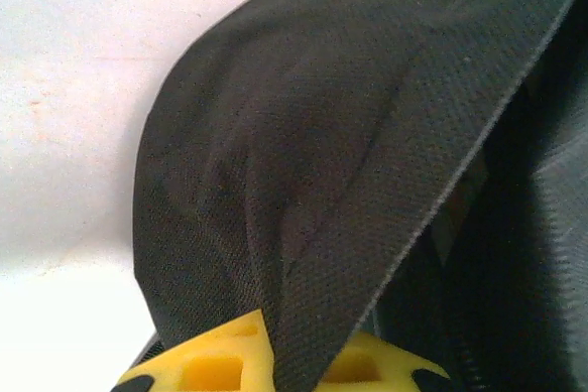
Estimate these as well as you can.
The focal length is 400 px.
Depth aside, aligning with the woven black cloth at pixel 313,130 needs a move of 6 millimetres to the right and 47 millimetres up.
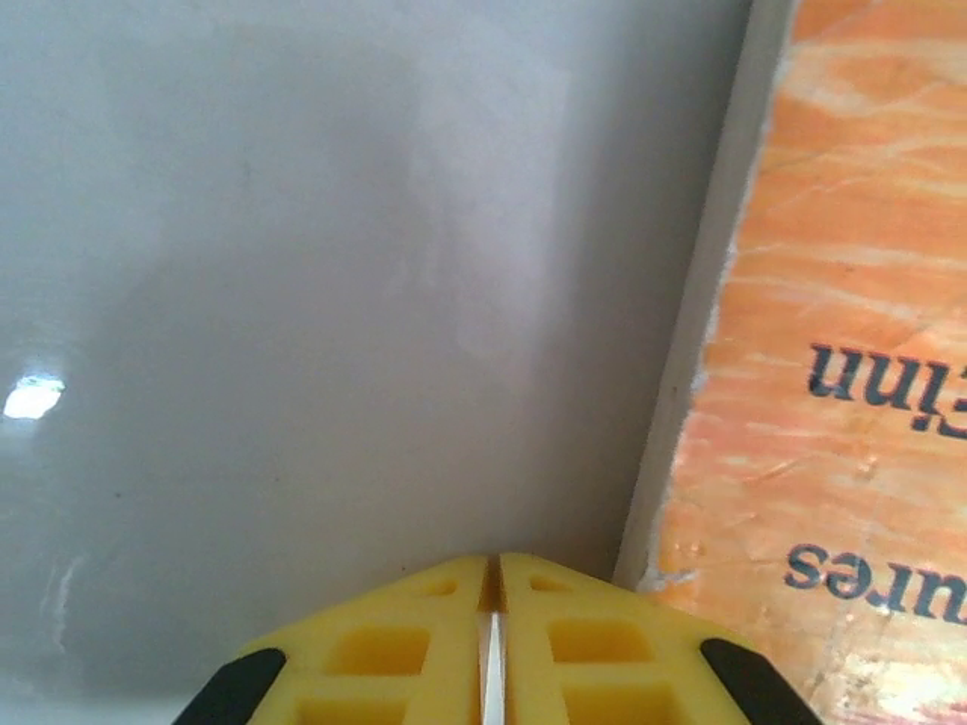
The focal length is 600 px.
Depth aside, aligning with the orange geography magazine needs a move of 36 millimetres to the right and 25 millimetres up.
